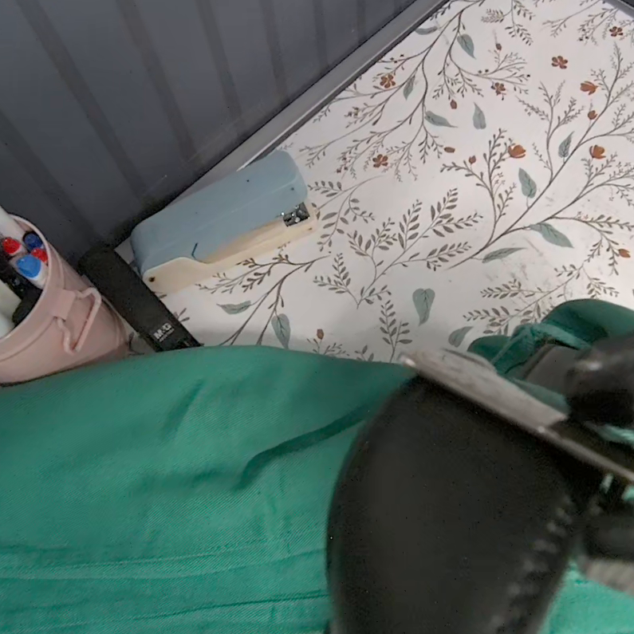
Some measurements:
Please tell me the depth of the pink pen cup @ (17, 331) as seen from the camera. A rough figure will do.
Maybe 318 millimetres.

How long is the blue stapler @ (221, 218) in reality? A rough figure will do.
Roughly 146 millimetres.

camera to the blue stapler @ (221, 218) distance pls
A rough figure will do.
It's 416 millimetres away.

